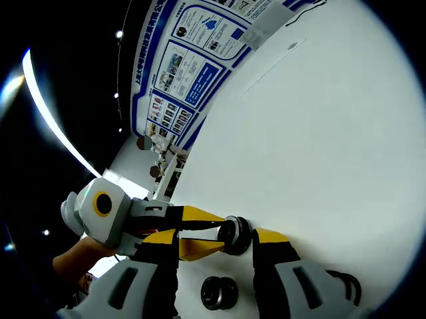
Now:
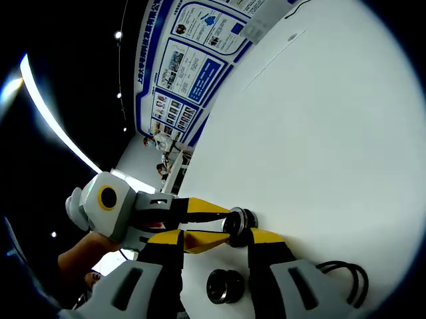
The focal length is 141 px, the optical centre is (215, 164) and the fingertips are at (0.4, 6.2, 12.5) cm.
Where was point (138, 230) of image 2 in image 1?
[133, 236]
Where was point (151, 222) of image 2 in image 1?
[146, 229]
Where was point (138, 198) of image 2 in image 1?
[133, 205]
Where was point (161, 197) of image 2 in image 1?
[156, 205]
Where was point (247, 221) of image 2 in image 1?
[242, 229]
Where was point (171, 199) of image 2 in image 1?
[166, 206]
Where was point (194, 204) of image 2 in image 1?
[189, 212]
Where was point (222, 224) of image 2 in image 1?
[217, 233]
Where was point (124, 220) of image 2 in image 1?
[119, 226]
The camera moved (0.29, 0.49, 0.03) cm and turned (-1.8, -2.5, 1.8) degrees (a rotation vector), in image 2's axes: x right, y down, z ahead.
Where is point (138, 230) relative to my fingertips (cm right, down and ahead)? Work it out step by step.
Match in image 1: (133, 236)
Lens distortion: too large to triangulate
Estimated depth: about 13.1 cm
Right of the camera: about -8.9 cm
Down from the camera: about 7.5 cm
From the fingertips = (right, down, depth) - fingertips = (-8.9, 7.5, 13.1) - (0.4, 6.2, 12.5) = (-9.3, 1.3, 0.6) cm
If I closed now, would that point be between the fingertips? no
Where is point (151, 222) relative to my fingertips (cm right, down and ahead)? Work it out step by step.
Match in image 1: (146, 229)
Lens distortion: too large to triangulate
Estimated depth: about 16.2 cm
Right of the camera: about -8.5 cm
Down from the camera: about 7.8 cm
From the fingertips = (right, down, depth) - fingertips = (-8.5, 7.8, 16.2) - (0.4, 6.2, 12.5) = (-8.9, 1.6, 3.7) cm
If I closed now, would that point be between the fingertips? no
